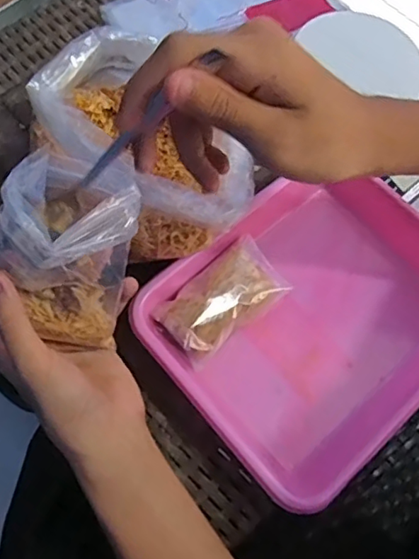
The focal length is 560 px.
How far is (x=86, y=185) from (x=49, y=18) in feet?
0.957

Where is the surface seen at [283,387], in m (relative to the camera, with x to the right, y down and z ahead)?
(0.052, 0.076, 0.416)

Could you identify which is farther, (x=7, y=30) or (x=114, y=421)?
(x=7, y=30)

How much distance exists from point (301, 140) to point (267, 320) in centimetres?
20.7

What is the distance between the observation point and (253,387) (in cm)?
41.0

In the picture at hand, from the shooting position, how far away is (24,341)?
11.82 inches

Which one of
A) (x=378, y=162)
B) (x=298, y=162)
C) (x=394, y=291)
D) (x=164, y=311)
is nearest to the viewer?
(x=298, y=162)

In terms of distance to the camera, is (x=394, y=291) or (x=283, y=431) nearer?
(x=283, y=431)

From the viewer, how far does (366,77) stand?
0.503 meters

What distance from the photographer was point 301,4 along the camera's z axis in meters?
0.535

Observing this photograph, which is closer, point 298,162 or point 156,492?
point 298,162

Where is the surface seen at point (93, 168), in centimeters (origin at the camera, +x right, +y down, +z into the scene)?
(-6.4, -6.1, 29.9)

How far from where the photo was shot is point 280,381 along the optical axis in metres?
0.417

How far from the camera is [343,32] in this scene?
49.1 cm

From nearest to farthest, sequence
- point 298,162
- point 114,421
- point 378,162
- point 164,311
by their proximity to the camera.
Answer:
point 298,162 < point 378,162 < point 114,421 < point 164,311

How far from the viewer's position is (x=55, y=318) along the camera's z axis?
33.1 cm

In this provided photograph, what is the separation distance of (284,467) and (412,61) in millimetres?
359

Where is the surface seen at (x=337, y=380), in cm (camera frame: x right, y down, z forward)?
(9.2, 7.2, 42.6)

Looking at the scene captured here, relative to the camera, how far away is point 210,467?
397 mm

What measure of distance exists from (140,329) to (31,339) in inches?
3.75

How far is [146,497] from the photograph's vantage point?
32.4 centimetres

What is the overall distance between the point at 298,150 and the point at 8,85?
331mm

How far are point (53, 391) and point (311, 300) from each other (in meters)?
0.219
